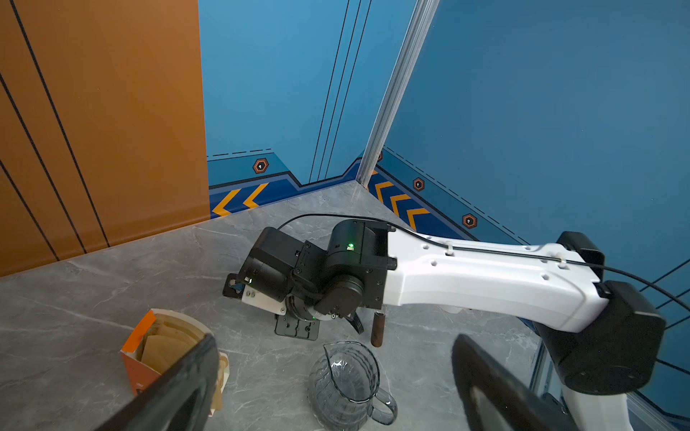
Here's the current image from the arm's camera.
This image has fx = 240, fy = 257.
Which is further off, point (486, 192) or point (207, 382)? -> Point (486, 192)
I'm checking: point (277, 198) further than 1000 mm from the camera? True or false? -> False
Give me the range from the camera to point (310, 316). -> 304 mm
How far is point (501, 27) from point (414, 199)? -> 493 mm
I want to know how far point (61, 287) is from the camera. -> 414 mm
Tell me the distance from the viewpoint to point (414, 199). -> 877 mm
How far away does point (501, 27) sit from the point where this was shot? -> 598 mm
